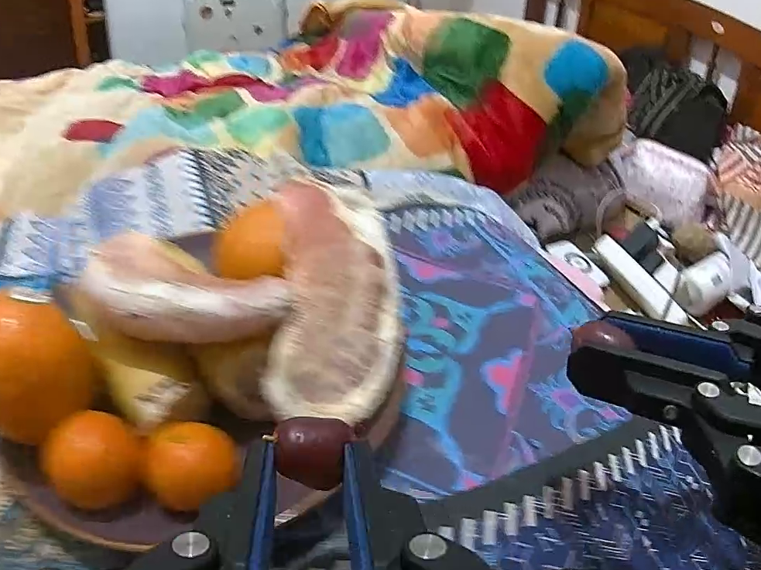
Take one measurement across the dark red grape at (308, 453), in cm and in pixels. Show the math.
Real size: about 1.8 cm
Edge pixels: (300, 483), (318, 417)
Size in pixels = sqrt((318 - 300)^2 + (483 - 417)^2) = 68 px
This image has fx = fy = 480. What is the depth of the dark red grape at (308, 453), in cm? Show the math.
Distance = focal length * real size / size in pixels = 480 * 1.8 / 68 = 12.7 cm
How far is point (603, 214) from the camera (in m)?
0.643
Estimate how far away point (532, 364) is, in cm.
22.4
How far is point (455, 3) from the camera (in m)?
1.590
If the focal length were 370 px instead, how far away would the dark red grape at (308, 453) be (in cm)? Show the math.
Distance = focal length * real size / size in pixels = 370 * 1.8 / 68 = 9.8 cm
